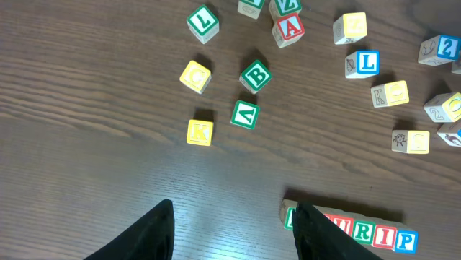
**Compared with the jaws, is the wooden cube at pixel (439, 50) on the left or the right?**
right

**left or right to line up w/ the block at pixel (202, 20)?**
left

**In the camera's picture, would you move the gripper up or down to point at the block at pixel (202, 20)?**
up

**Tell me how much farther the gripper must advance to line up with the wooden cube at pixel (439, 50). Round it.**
approximately 10 inches

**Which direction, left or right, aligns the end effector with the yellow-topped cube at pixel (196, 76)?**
left

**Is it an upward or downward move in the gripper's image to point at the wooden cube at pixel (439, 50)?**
up

